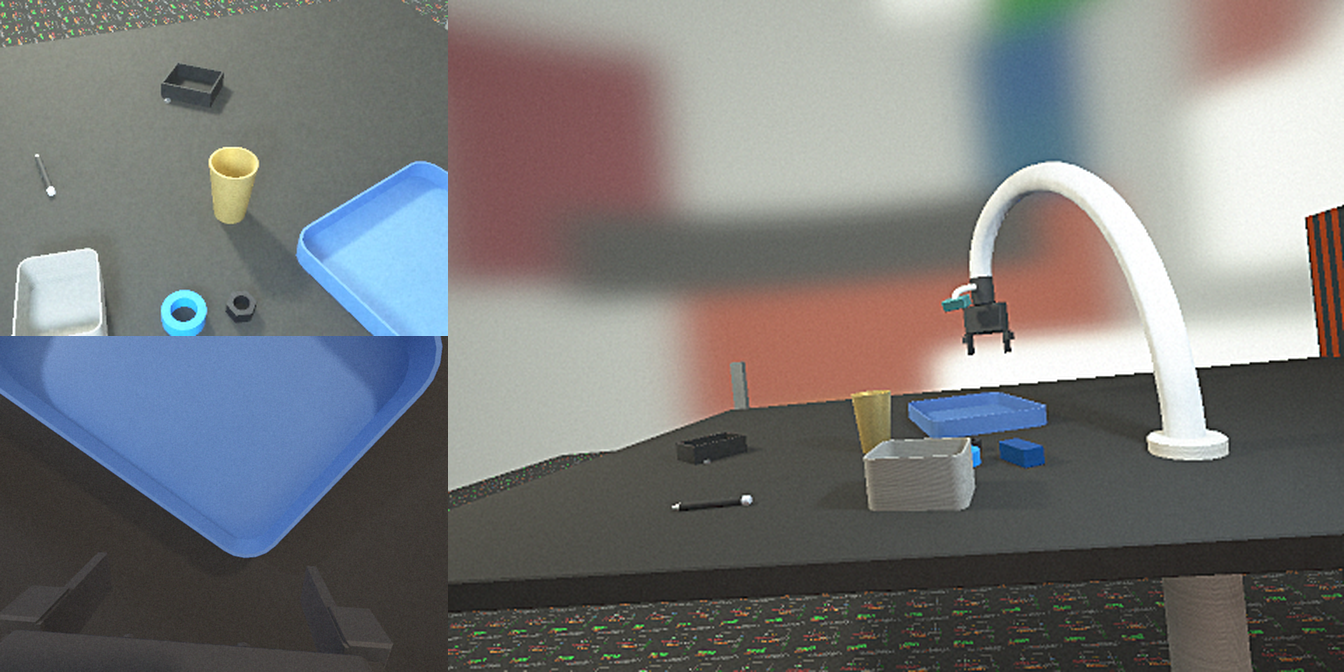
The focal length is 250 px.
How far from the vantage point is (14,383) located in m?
0.212

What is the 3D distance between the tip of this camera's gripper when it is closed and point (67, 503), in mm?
202

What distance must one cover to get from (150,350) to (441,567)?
13.55 inches

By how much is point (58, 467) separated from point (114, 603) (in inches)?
6.49

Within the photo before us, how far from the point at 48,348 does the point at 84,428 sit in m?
0.066

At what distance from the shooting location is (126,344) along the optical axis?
0.663ft

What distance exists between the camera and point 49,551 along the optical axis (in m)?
0.275

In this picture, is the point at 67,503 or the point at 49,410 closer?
the point at 49,410

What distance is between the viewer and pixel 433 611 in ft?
0.901

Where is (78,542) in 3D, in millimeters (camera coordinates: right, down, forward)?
(-157, 42, 270)

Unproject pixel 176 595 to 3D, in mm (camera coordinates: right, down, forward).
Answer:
(-54, 104, 286)

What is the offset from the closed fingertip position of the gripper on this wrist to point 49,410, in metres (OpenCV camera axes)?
(-0.140, -0.117, 0.090)

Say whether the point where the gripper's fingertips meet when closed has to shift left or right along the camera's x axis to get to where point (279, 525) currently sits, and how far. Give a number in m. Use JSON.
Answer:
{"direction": "right", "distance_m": 0.061}

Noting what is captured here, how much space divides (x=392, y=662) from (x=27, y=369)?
1.604ft

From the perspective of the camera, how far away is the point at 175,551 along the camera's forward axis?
0.267 m

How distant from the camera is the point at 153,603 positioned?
0.957 feet

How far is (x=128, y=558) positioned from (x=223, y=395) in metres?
0.193

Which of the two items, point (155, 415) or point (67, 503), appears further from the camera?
point (67, 503)

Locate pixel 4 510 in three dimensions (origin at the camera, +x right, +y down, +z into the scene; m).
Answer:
(-0.229, 0.007, 0.261)

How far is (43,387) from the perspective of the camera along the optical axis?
216 mm

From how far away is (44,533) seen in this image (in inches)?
10.55

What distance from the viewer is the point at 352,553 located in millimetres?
257

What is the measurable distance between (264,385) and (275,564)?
17.5 centimetres
